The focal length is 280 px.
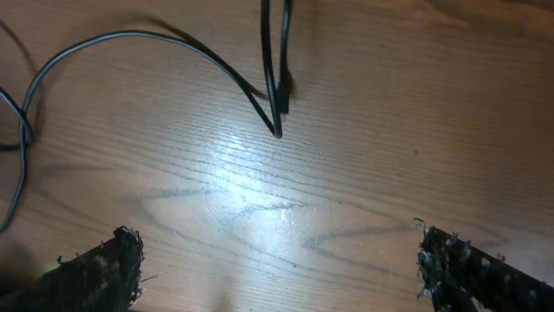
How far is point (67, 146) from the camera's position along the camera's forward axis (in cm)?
27.9

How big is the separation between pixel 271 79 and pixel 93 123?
17.7 centimetres

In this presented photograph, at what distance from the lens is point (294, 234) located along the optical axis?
0.294m

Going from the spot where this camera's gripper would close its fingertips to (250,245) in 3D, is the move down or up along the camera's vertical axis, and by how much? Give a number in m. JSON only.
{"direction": "down", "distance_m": 0.063}

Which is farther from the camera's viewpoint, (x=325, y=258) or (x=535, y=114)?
(x=325, y=258)

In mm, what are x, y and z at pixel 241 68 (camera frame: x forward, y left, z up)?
(238, 27, 73)

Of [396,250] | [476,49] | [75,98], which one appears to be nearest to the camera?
[476,49]

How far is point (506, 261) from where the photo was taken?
28.3 centimetres

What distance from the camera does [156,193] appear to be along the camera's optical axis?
29.0 cm

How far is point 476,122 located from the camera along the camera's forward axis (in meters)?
0.237

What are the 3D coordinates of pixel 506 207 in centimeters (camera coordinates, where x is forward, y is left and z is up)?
(26.3, -21.9, -5.0)

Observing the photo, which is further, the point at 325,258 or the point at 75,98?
the point at 325,258

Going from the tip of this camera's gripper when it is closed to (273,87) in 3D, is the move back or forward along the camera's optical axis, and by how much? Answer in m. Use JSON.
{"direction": "forward", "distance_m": 0.144}

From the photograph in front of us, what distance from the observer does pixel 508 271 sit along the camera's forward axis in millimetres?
62

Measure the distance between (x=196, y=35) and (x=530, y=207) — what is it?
0.339 metres

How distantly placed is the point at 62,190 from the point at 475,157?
0.410 meters

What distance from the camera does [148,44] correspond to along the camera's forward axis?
237mm

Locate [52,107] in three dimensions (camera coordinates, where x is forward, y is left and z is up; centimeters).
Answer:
(26.5, 21.1, 4.5)

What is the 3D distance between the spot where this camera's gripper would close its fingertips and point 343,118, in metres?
0.176

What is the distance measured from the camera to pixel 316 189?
0.273 meters

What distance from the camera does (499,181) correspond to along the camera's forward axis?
0.833 feet

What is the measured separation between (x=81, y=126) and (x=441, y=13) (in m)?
0.328

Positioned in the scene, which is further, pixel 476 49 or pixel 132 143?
pixel 132 143

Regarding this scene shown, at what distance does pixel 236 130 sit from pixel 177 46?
0.283 ft

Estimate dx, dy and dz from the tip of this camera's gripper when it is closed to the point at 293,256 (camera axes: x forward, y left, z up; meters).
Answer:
(0.209, -0.021, -0.075)

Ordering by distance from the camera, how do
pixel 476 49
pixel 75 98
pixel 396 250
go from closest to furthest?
pixel 476 49
pixel 75 98
pixel 396 250

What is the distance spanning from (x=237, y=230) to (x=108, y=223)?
0.145 meters
